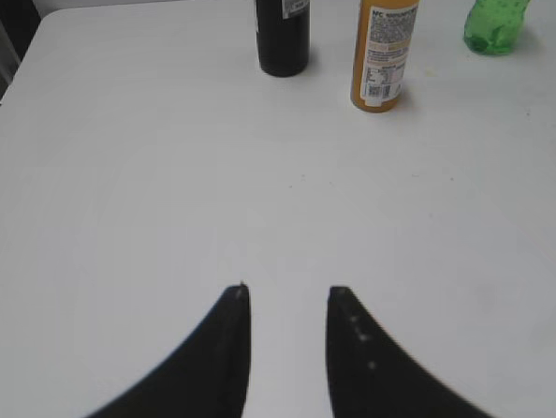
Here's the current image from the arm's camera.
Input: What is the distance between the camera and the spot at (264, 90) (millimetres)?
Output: 512 mm from the camera.
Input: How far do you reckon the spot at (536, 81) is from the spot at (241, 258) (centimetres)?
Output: Roughly 37.9 cm.
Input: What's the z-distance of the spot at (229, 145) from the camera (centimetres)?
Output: That's 46.3 cm.
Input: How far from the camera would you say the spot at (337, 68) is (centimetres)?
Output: It's 52.9 cm away.
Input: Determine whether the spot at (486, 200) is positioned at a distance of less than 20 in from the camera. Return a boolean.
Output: True
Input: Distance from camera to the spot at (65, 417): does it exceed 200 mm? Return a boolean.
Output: True
